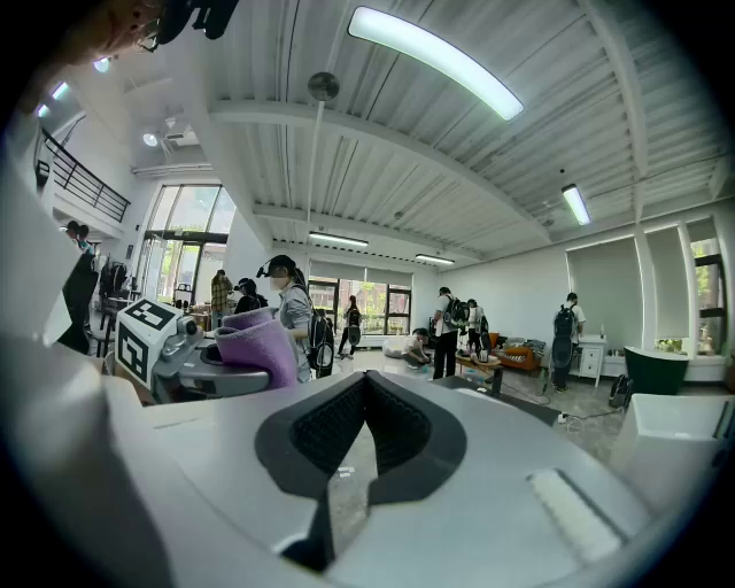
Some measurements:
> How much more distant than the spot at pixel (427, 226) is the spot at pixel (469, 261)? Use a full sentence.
With the spot at pixel (427, 226) set to zero depth, the spot at pixel (469, 261) sits at 1.4 metres.
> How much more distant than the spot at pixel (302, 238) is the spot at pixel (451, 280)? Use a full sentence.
With the spot at pixel (302, 238) set to zero depth, the spot at pixel (451, 280) sits at 1.2 metres.
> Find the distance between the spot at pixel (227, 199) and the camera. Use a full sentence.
The range from the camera to the spot at pixel (227, 199) is 4.2 metres.
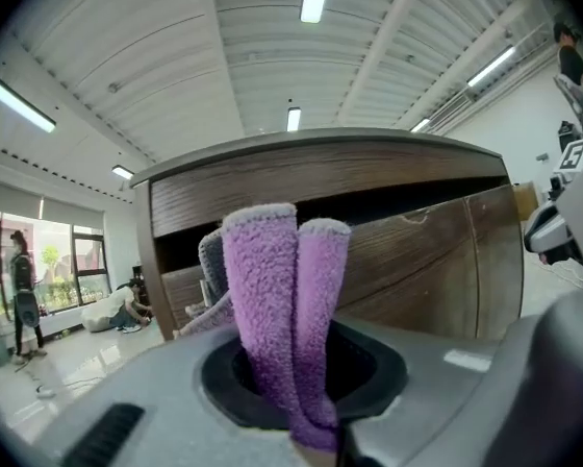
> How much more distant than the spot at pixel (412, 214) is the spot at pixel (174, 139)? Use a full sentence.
With the spot at pixel (412, 214) set to zero depth, the spot at pixel (174, 139) sits at 2.1 metres.
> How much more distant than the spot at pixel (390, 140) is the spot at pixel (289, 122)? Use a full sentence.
With the spot at pixel (390, 140) set to zero depth, the spot at pixel (289, 122) sits at 2.1 metres.
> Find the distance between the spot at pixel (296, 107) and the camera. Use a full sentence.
The range from the camera to the spot at pixel (296, 107) is 2.0 metres.
